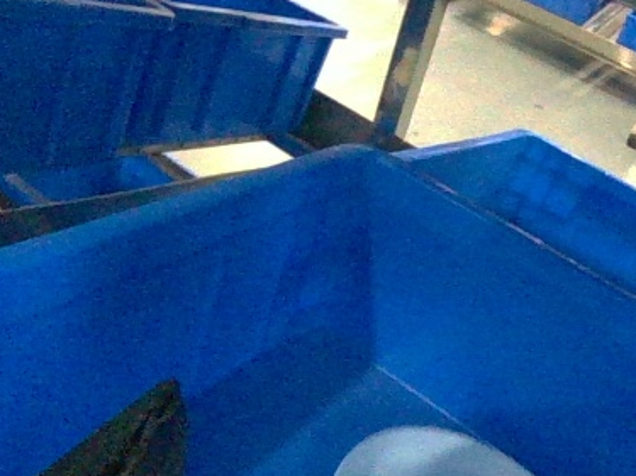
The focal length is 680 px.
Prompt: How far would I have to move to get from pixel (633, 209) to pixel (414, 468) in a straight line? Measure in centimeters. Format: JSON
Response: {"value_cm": 52.8}

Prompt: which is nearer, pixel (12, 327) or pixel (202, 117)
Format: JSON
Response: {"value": "pixel (12, 327)"}

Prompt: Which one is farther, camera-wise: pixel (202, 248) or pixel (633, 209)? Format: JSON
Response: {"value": "pixel (633, 209)"}

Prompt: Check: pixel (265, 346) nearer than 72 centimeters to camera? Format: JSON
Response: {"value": true}

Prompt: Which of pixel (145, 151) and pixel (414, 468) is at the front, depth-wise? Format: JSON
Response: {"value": "pixel (414, 468)"}

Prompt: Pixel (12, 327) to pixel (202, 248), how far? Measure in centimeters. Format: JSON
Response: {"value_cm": 10.6}

